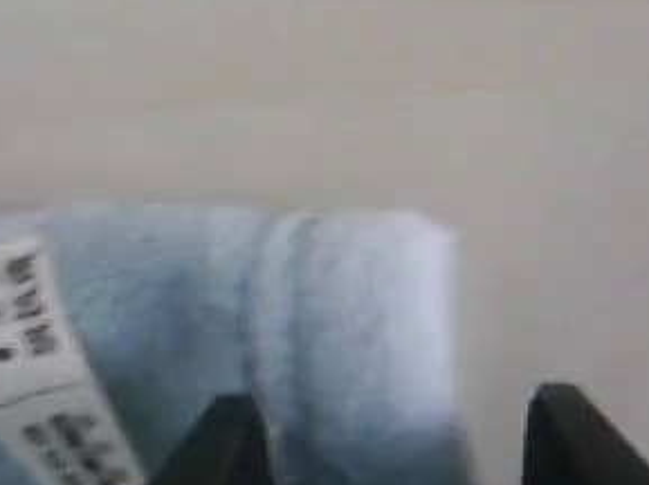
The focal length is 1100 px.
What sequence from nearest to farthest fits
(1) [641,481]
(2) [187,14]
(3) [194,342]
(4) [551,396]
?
(1) [641,481] < (4) [551,396] < (3) [194,342] < (2) [187,14]

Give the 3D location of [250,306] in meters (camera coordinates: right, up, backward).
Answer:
(-0.009, -0.008, -0.134)

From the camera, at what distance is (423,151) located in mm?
146

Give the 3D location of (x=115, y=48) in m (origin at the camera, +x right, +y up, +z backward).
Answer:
(-0.031, 0.029, -0.166)

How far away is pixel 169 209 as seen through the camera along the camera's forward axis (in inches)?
5.76

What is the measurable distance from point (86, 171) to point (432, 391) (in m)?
0.07

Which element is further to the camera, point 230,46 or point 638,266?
point 230,46

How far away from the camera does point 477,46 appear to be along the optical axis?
14.2 cm

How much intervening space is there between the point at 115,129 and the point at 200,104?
1.5cm

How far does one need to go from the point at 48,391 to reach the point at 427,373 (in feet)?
0.17

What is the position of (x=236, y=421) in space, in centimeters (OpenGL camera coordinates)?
(-0.8, -1.7, -10.8)

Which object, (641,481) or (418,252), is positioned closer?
(641,481)

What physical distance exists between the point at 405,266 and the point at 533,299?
22 mm

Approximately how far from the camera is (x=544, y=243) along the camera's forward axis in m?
0.14

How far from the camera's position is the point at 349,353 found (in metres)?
0.13

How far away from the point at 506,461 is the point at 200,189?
0.234 ft

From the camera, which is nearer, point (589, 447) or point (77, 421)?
point (589, 447)

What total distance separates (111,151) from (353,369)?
60 mm

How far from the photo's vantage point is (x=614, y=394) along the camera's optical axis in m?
0.14

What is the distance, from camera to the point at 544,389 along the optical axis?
0.12m

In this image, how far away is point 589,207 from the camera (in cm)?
13.7

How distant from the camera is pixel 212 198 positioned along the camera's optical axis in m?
0.16

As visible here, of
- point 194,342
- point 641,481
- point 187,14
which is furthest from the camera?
point 187,14
